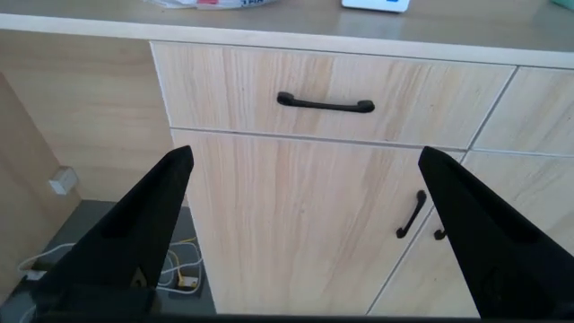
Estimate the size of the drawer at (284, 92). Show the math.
Actual size ≈ 43.6 cm
Endpoints: (161, 84), (490, 107)
Size in pixels = sqrt((490 - 161)^2 + (107 - 84)^2) = 330 px
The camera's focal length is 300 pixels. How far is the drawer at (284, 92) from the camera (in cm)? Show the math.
Distance = focal length * actual size / size in pixels = 300 * 43.6 / 330 = 39.6 cm
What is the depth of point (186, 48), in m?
0.36
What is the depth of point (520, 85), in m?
0.37
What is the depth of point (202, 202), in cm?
55.6
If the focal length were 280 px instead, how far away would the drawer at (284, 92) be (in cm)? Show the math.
Distance = focal length * actual size / size in pixels = 280 * 43.6 / 330 = 37.0 cm
